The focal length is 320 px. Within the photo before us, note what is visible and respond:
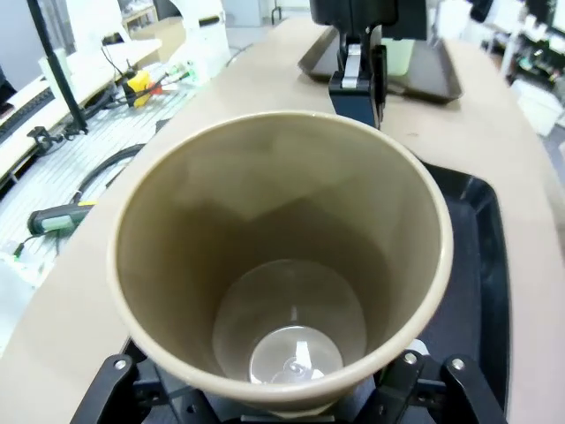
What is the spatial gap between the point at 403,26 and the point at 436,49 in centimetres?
62.9

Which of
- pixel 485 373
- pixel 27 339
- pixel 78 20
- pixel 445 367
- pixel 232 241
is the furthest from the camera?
pixel 78 20

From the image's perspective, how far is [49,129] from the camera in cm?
69.6

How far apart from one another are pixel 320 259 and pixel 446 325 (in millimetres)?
153

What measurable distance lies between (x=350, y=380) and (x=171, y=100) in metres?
0.89

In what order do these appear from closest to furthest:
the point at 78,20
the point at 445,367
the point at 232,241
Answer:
1. the point at 445,367
2. the point at 232,241
3. the point at 78,20

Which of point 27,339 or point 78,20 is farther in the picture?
point 78,20

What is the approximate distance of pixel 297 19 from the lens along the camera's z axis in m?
0.82

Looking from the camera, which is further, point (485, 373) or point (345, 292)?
point (485, 373)

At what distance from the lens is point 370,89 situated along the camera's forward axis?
0.602 feet

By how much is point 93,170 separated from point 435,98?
68.8 cm

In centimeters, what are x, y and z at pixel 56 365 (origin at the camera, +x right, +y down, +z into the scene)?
(-21.1, 13.3, 21.7)

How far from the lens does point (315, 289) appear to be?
0.547ft

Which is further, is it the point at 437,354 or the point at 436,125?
the point at 436,125

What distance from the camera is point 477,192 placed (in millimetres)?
311

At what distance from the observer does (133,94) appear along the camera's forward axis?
0.76 metres

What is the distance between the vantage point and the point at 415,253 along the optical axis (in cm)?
9.4

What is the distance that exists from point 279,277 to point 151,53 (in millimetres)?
1204

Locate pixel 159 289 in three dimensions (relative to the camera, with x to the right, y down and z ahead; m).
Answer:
(-0.042, 0.023, 0.098)

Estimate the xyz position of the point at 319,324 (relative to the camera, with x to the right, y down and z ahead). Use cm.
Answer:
(1.8, 5.9, 17.2)

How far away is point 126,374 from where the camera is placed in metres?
0.08

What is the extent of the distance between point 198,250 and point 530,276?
319 mm

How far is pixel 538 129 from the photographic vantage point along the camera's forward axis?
1960 mm
